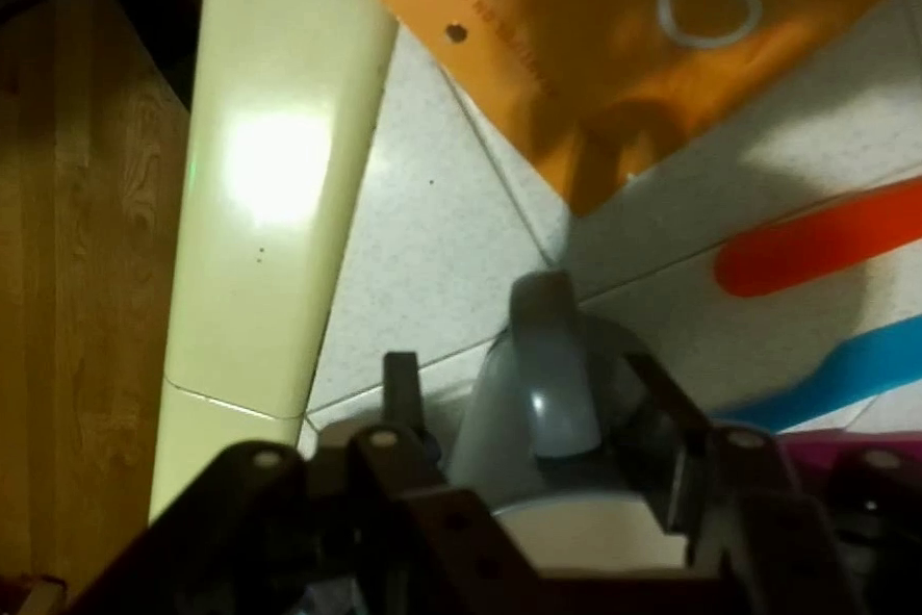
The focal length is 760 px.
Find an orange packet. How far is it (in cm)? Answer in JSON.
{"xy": [640, 61], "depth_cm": 20.0}
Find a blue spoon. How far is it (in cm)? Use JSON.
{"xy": [912, 357], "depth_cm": 24.2}
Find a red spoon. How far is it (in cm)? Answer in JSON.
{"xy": [870, 227], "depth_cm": 22.1}
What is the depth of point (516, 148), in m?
0.220
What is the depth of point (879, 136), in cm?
21.1
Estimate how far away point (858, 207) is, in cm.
22.0
